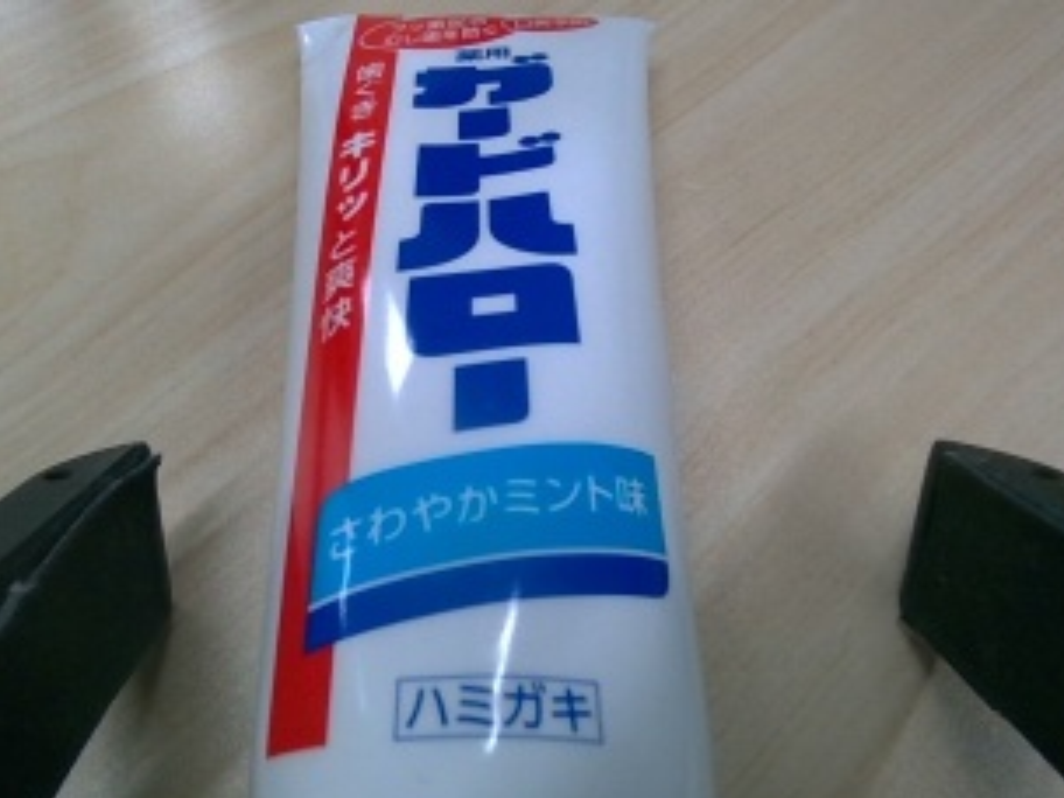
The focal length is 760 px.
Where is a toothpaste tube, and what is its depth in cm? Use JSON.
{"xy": [481, 708], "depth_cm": 6.0}
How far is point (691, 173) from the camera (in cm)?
13.2
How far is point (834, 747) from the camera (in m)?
0.092
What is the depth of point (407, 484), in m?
0.069
